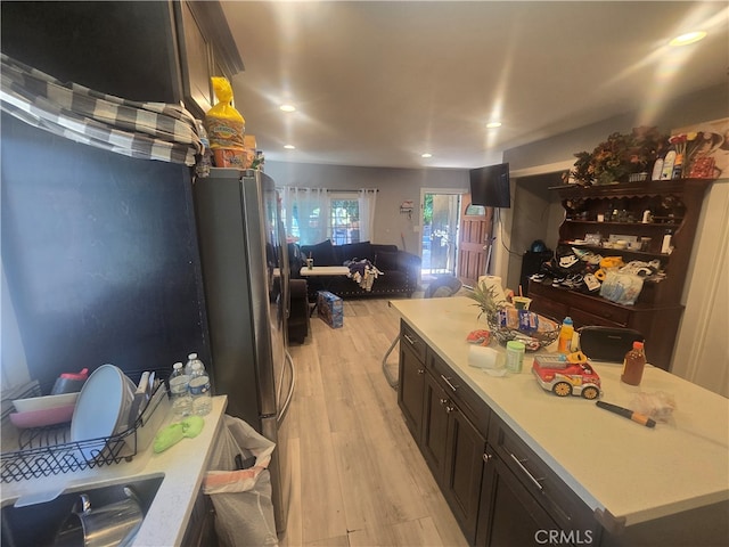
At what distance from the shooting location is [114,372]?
34.9 inches

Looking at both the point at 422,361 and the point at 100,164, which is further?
the point at 422,361

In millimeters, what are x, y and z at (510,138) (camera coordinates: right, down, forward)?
(1805, -1664, 3709)

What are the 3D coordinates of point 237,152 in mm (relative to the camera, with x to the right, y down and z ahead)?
(-477, -456, 1130)

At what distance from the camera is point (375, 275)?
5.29 metres

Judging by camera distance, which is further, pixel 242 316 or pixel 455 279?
pixel 455 279

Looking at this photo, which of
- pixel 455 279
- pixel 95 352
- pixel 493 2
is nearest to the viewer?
pixel 95 352

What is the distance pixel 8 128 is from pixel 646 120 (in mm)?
4000

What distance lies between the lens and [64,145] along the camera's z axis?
0.94 m

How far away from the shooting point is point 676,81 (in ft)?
7.03

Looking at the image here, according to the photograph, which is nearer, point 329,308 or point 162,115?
point 162,115

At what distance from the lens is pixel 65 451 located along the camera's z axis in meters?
0.84

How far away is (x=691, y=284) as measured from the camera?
239 centimetres

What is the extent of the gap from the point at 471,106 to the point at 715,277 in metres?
2.28

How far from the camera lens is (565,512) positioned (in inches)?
32.5

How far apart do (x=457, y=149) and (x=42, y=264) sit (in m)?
4.61

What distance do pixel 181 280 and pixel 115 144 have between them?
18.0 inches

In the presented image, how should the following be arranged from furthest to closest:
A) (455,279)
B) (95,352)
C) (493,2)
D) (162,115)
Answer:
(455,279) > (493,2) > (95,352) > (162,115)

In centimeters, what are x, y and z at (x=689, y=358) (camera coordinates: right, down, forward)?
(262, 68, 242)

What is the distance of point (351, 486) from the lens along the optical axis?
1.75 meters

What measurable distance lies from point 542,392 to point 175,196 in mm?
1488

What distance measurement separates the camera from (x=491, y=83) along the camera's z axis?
7.06 feet

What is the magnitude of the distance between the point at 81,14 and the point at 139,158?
0.42 m
